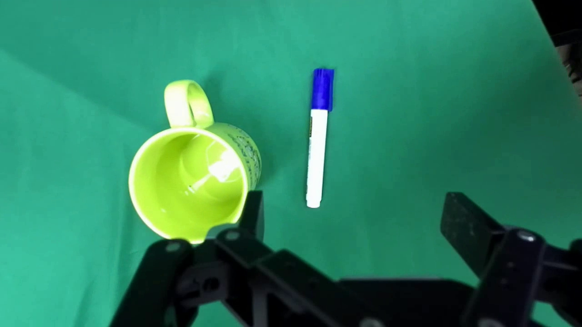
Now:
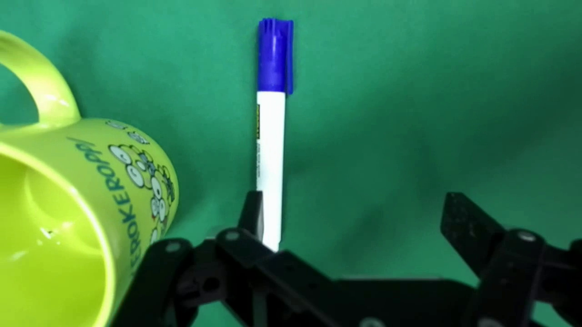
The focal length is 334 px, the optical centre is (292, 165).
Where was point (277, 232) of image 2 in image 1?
[319, 195]
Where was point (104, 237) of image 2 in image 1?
[244, 175]
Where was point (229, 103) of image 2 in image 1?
[294, 116]
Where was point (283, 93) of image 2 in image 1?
[326, 110]
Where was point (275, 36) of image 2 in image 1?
[323, 78]
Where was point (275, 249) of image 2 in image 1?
[318, 205]
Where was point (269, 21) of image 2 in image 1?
[320, 69]
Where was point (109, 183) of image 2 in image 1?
[243, 153]
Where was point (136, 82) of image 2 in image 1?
[242, 102]
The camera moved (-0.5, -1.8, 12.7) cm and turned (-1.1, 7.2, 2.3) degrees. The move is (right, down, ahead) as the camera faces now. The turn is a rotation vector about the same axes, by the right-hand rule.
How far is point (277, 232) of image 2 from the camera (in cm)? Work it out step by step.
In image 1: (319, 195)
Lens distortion: small
Without the rotation = (319, 195) rotated by (1.1, -7.2, -2.3) degrees = (278, 188)
Disparity in y = 188 - 232 = -44 px
Pixels from centre = 188 - 165 = 23 px
Depth = (focal length × move down - pixels from centre × move ahead) / disparity = (334 × (-1.8) - 23 × 12.7) / (-44) = (-601.2 - 292.1) / (-44) = -893.3 / (-44) = 20.3 cm
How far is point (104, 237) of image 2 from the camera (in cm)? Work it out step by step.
In image 1: (244, 175)
Lens distortion: small
Without the rotation = (244, 175) rotated by (1.1, -7.2, -2.3) degrees = (201, 172)
Disparity in x = 201 - 104 = 97 px
Pixels from centre = 201 - 292 = -91 px
Depth = (focal length × move right - pixels from centre × move ahead) / disparity = (334 × (-0.5) - (-91) × 12.7) / 97 = (-167 - (-1155.7)) / 97 = 988.7 / 97 = 10.2 cm
